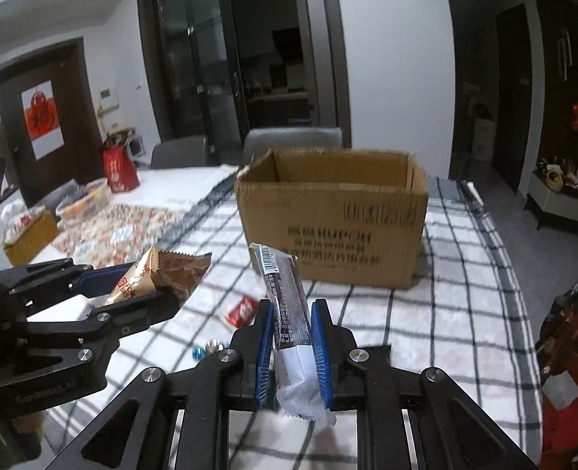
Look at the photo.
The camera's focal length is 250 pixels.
> Give me the range from the camera to the surface at (322, 170). Tell me briefly.
About 41 cm.
> I want to know how far the surface at (374, 326) is from the camera. Tell me briefly.
Roughly 29 cm from the viewpoint.
> I'd like the distance from the camera to the surface at (472, 330). Answer in a sentence.
It's about 25 cm away.
> the surface at (341, 75) further than 70 cm from cam
yes
> Guess how far the surface at (240, 350) is from the lens. Tell me briefly.
Approximately 8 cm.
> Estimate the real-world distance between the surface at (240, 350) and the surface at (374, 326). Tell me briefly.
Best guess: 25 cm.
> From the surface at (341, 75), how far is the surface at (181, 65)? Tell me briefly.
Somewhere around 127 cm.
> What distance is the surface at (159, 253) from the camera at? Tell me briefly.
About 14 cm from the camera.
